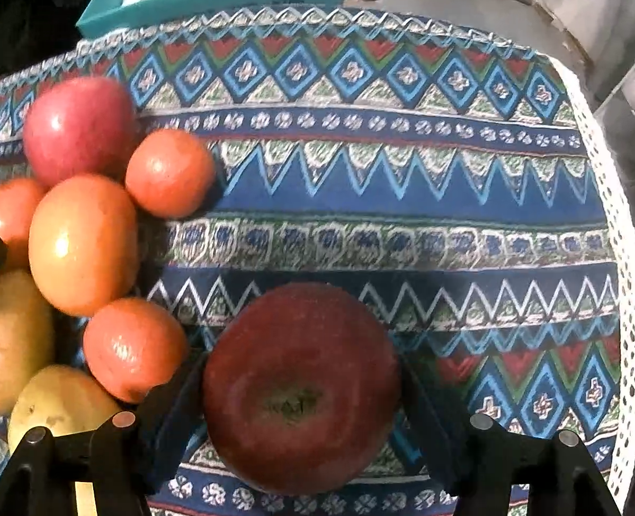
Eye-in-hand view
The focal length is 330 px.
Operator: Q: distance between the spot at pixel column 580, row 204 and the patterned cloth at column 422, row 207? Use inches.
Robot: 4.3
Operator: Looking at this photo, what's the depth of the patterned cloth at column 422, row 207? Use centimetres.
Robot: 16.8
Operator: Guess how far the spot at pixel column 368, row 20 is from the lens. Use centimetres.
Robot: 19.0
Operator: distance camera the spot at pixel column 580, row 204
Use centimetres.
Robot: 15.2
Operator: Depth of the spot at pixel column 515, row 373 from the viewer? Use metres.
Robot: 0.135
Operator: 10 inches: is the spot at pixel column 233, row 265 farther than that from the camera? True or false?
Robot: False
